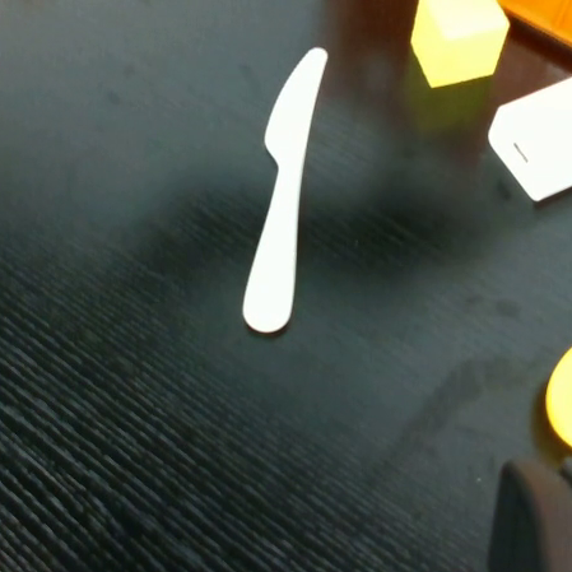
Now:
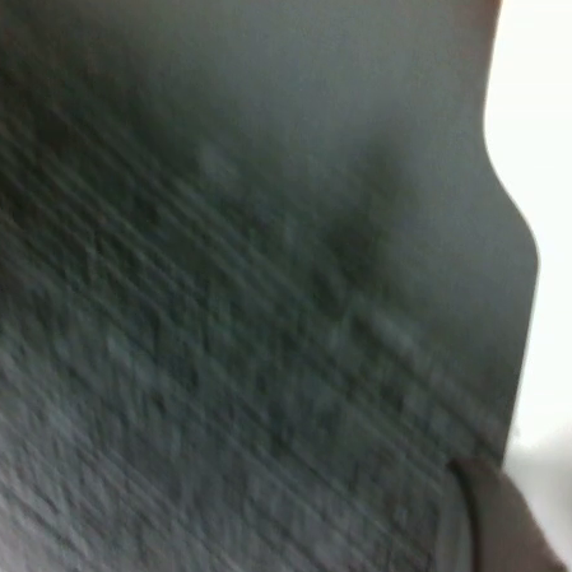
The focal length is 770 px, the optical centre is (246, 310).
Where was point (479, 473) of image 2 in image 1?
on the gripper
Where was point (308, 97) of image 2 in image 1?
[196, 17]
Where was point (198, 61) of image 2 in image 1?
[141, 4]
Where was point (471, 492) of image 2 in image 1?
on the gripper
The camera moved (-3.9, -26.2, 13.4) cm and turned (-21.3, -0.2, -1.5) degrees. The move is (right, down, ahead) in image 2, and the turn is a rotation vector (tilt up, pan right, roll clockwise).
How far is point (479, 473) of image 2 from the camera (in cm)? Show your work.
Match in image 1: it moves with the camera, so can't triangulate
Depth by eye ~ 10.8 cm
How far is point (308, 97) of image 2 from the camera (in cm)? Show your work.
Match in image 1: (196, 17)
Lens distortion: small
With the camera's turn undone = (196, 17) rotated by (21.3, 0.2, 1.5) degrees = (200, -388)
Shift in y = -388 - 97 = -485 px
Pixels from centre = -388 - 310 = -698 px
Depth = (focal length * move down - pixels from centre * move ahead) / shift = (770 * (-26.2) - (-698) * 13.4) / (-485) = (-20174 - (-9353.2)) / (-485) = -10820.8 / (-485) = 22.3 cm
